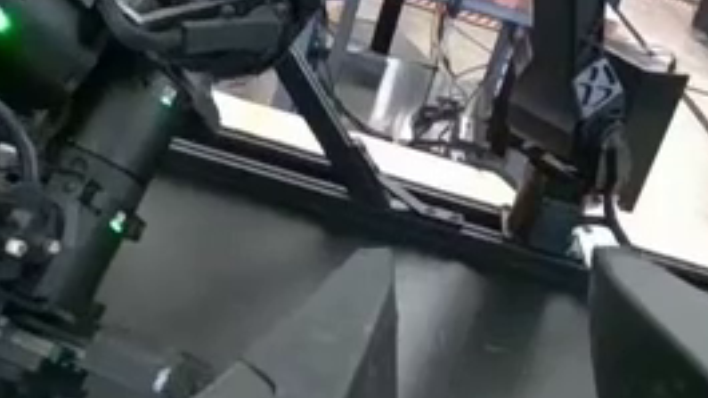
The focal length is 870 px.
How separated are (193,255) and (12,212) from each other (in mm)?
268

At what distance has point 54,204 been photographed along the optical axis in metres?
0.340

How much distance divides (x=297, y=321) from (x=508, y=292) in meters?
0.573

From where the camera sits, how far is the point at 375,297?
0.288 feet

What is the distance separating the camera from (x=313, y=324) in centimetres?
8.2

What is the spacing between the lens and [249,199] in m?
0.666

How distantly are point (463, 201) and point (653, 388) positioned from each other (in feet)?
2.116

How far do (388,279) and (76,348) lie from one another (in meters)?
0.272

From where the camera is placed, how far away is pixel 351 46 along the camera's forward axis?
3.395 metres

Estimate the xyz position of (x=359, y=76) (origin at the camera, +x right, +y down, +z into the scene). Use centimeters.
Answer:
(2.4, -45.9, 321.6)

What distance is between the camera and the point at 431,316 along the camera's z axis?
0.586 meters

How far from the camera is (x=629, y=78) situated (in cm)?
255.4

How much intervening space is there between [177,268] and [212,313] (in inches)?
1.90

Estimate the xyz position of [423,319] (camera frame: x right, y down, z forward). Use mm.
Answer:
(47, 79, 580)

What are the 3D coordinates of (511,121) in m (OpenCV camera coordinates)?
(0.121, -0.060, 0.657)

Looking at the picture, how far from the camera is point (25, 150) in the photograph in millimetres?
321

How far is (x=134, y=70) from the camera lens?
0.369m

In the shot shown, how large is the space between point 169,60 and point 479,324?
31.5cm
